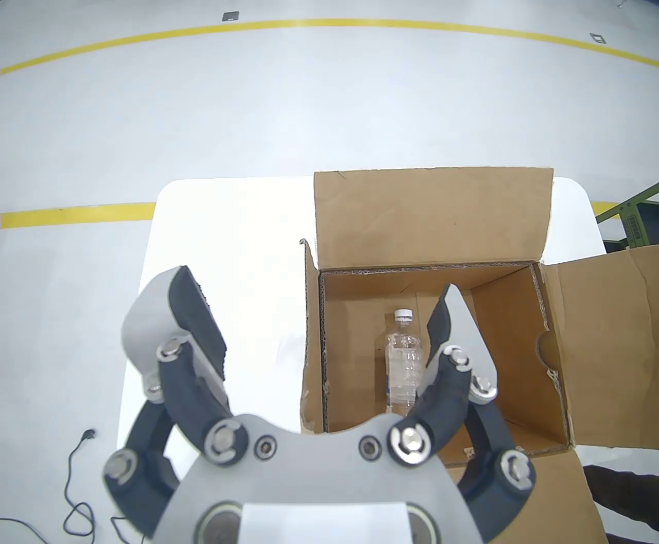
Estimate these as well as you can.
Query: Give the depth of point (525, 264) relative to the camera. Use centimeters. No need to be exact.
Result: 32 centimeters
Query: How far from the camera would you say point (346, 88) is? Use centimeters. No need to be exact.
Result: 144 centimeters
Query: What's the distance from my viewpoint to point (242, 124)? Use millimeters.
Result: 1364 millimeters
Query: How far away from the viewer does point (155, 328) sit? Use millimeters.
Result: 81 millimeters
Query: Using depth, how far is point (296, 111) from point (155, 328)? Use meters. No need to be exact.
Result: 1.62 meters
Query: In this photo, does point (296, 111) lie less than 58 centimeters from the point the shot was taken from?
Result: nope
